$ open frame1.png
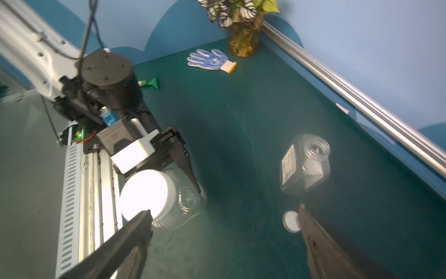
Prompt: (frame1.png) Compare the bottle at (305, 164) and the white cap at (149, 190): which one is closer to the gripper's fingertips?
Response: The white cap

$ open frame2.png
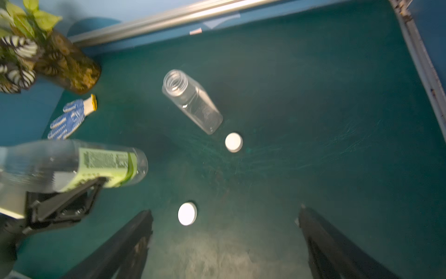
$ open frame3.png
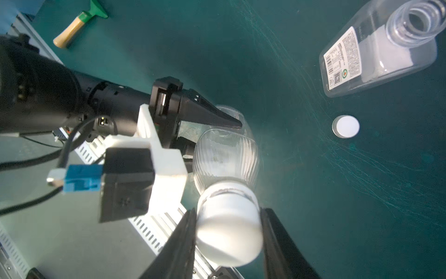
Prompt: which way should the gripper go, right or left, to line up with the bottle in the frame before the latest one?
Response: Left

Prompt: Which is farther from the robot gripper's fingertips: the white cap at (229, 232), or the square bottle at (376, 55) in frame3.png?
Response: The square bottle

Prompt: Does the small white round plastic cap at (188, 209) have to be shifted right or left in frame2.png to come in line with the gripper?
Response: Right

